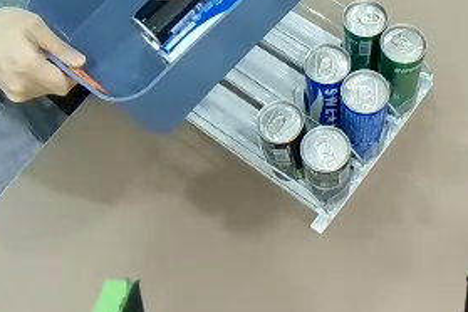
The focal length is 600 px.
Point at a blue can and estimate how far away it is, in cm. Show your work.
Position in the image: (364, 89)
Edges: (341, 114), (386, 117)
Size in the image = √((386 - 341)² + (117 - 114)²) = 45 px
Actual size ≈ 4.8 cm
Depth = focal length · actual size / size in the image = 600 · 4.8 / 45 = 64.0 cm
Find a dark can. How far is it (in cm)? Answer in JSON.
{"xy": [327, 61], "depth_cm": 64.7}
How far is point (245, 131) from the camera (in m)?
0.77
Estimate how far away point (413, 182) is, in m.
0.73
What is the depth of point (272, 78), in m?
0.80
